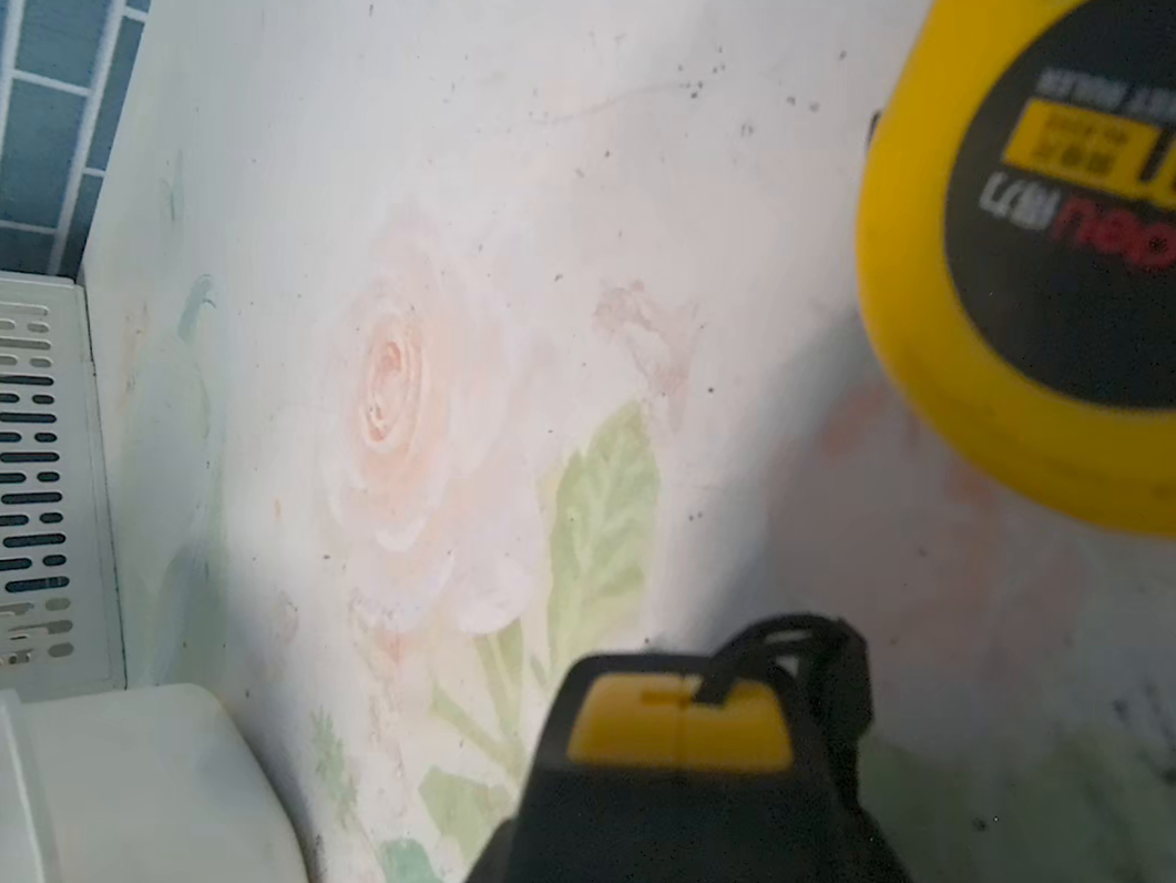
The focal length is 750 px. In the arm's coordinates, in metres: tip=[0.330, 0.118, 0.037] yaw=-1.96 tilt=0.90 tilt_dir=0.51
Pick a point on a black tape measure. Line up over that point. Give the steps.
Black tape measure: at (675, 724)
Spot straight below the gripper: (795, 774)
Offset right in the picture ~ 0.013 m, ignoring height (the point only appears left of the landing spot because of the viewpoint)
Offset up in the picture ~ 0.021 m
Picture right, in the arm's axes = (cos(yaw), sin(yaw)) = (cos(-1.96), sin(-1.96)) = (-0.379, -0.925)
Picture up, in the arm's axes = (-sin(yaw), cos(yaw)) = (0.925, -0.379)
Move = offset right * picture right + offset up * picture up = 0.013 * (-0.379, -0.925) + 0.021 * (0.925, -0.379) = (0.014, -0.020) m
Target = tip + move = (0.330, 0.118) + (0.014, -0.020) = (0.344, 0.098) m
Length of the move = sqrt(0.014**2 + (-0.020)**2) = 0.024 m
Lined up already (within 0.02 m)? 0.024 >= 0.02, so no
